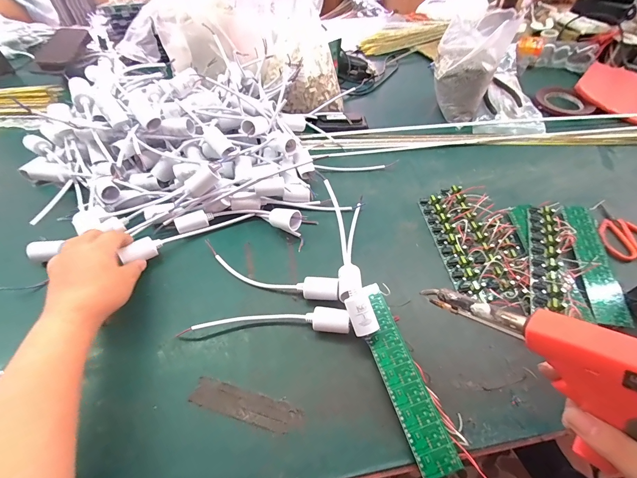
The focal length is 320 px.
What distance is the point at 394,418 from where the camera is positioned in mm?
322

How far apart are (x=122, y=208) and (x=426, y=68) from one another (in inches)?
31.69

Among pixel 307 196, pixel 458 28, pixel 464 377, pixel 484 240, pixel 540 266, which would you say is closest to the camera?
pixel 464 377

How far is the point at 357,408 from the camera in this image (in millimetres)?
333

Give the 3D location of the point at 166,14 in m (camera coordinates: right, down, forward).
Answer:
(-0.258, -0.381, 0.552)

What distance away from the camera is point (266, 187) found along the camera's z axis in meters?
0.478

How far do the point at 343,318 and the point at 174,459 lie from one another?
21.6 cm

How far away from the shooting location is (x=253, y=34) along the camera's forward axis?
0.689m

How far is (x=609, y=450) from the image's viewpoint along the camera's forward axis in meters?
0.219

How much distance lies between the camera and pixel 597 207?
487mm

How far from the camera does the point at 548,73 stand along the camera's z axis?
0.792 metres

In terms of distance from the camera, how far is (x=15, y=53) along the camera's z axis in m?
0.856

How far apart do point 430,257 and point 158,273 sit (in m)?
0.383

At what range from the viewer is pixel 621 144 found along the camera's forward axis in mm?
581

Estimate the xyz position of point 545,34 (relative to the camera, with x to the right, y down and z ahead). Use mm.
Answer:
(582, -521, 796)

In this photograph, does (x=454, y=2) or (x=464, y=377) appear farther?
(x=454, y=2)

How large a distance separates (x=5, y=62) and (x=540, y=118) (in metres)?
1.236

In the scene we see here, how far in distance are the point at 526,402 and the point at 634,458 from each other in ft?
0.396

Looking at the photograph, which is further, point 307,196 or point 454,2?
point 454,2

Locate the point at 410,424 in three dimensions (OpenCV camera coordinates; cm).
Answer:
(9.2, 18.6, 31.1)

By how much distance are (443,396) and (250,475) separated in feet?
0.695

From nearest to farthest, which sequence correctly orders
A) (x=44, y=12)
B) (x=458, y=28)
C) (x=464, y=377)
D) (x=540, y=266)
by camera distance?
(x=464, y=377) < (x=540, y=266) < (x=458, y=28) < (x=44, y=12)

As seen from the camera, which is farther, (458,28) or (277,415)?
(458,28)
